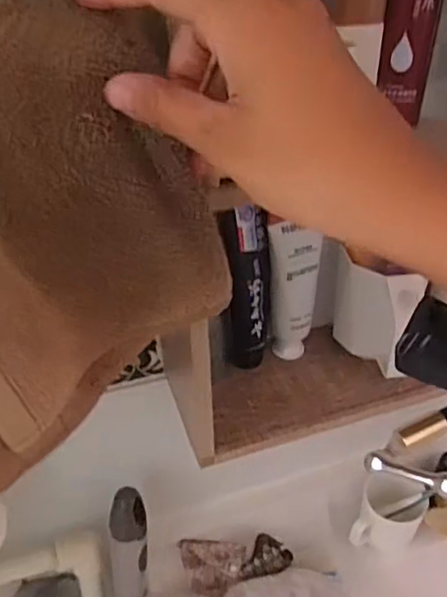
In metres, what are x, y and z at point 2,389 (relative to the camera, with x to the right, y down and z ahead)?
(-0.087, 0.036, 0.238)

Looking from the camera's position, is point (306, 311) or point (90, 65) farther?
point (306, 311)

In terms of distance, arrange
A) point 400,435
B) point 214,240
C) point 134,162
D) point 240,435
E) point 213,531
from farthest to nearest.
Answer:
point 213,531 > point 400,435 > point 240,435 > point 214,240 > point 134,162

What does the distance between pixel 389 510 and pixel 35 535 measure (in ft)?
1.330

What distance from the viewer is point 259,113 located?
0.683 ft

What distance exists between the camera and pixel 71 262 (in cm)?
27.4

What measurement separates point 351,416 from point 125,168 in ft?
1.025

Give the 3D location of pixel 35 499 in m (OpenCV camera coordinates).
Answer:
(-0.184, 0.198, 0.582)

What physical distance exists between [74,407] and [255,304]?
0.706 ft

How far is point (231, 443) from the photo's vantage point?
463 mm

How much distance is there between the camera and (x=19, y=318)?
243 mm

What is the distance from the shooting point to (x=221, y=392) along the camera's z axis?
503 mm

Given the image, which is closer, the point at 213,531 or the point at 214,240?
the point at 214,240

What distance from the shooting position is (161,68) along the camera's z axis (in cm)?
24.9

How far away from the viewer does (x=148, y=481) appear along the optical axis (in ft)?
2.060

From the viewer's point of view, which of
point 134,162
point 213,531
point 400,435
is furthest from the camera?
point 213,531

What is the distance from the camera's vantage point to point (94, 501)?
608 mm

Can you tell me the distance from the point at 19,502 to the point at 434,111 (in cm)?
50.7

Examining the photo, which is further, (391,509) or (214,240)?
(391,509)

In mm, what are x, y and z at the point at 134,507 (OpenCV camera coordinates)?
(-88, 206, 577)

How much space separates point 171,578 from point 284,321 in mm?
353

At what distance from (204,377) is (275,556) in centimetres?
35.2

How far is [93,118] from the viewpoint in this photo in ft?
0.796
